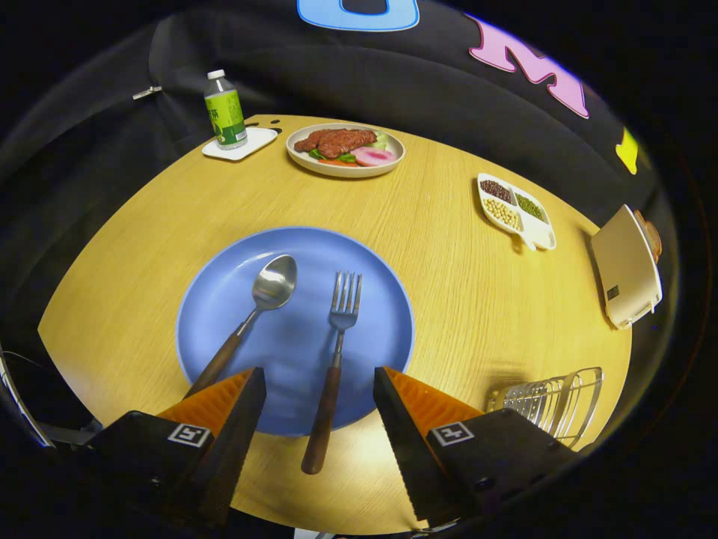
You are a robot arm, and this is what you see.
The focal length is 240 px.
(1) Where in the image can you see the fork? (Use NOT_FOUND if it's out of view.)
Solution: <336, 352>
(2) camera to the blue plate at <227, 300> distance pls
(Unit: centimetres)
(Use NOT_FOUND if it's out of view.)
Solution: 20.3cm.
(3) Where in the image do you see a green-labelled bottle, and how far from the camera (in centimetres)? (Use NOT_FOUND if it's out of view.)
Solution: <225, 111>, 30.0cm
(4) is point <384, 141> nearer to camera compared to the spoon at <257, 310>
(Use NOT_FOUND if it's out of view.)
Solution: No.
